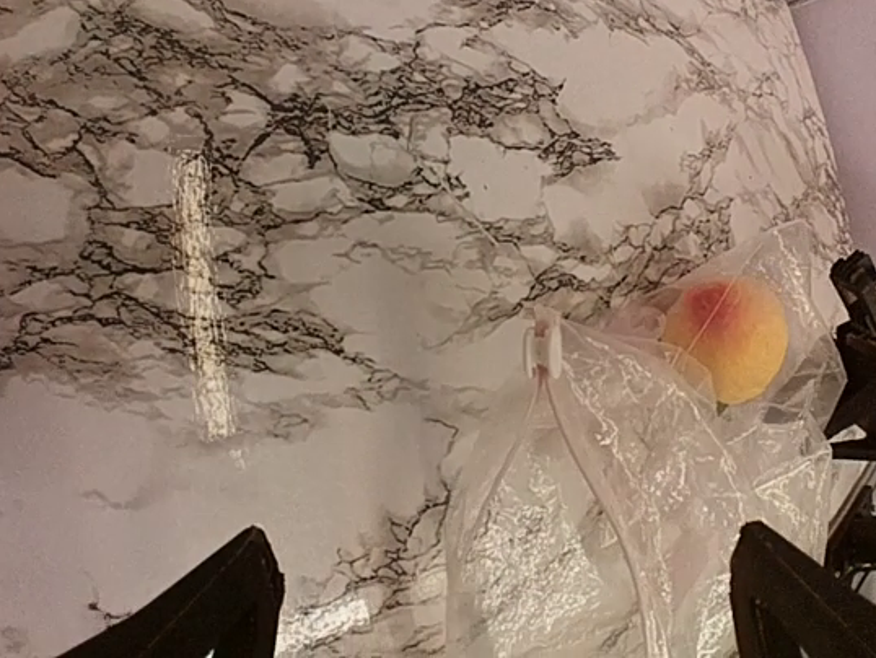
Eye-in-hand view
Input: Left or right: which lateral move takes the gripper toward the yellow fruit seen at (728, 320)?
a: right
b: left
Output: a: right
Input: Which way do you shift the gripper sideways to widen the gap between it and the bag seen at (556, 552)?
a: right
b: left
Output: b: left
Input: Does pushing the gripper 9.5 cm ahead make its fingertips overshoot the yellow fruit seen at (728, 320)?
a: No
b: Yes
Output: a: No
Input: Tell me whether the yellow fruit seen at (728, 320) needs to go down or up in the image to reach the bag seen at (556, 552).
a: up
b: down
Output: b: down
